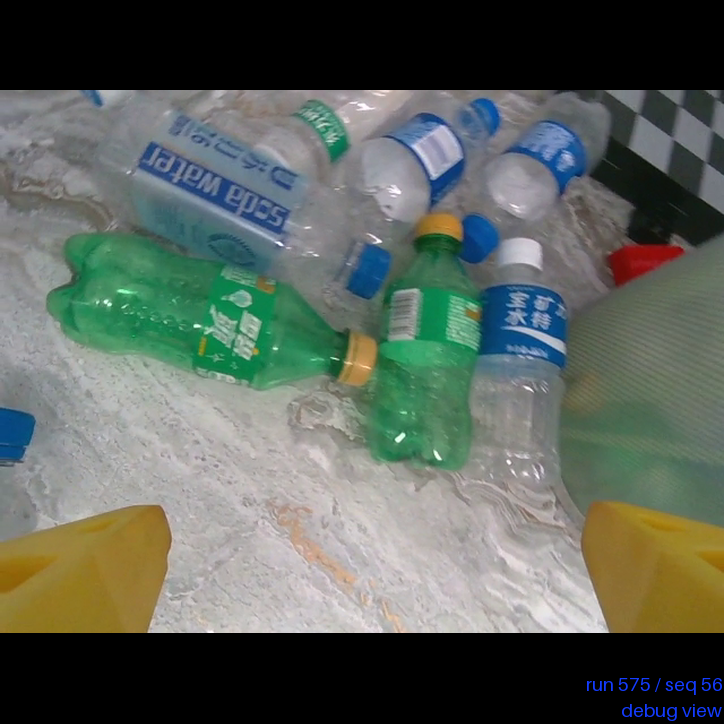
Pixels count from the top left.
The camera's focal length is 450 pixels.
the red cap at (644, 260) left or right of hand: Right
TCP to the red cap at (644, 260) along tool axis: 30.2 cm
